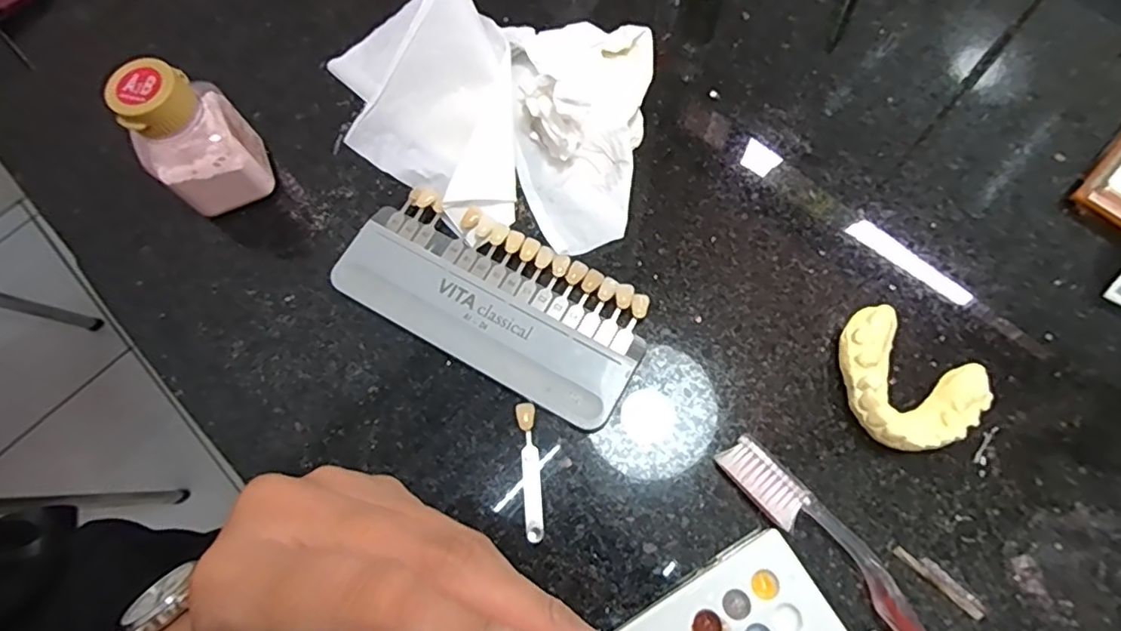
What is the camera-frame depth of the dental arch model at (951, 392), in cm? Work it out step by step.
Edge pixels: (840, 335), (979, 425)
Real span across the view ≈ 7.0 cm
Span in the image = sqrt((979 - 840)^2 + (425 - 335)^2) = 166 px
Focal length ≈ 590 px
Distance from the camera = focal length * real span / span in the image = 590 * 7.0 / 166 = 24.9 cm
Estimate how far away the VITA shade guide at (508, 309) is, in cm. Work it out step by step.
Edge pixels: (362, 227), (633, 374)
Real span across the view ≈ 14.5 cm
Span in the image = sqrt((633 - 362)^2 + (374 - 227)^2) = 308 px
Distance from the camera = focal length * real span / span in the image = 590 * 14.5 / 308 = 27.8 cm
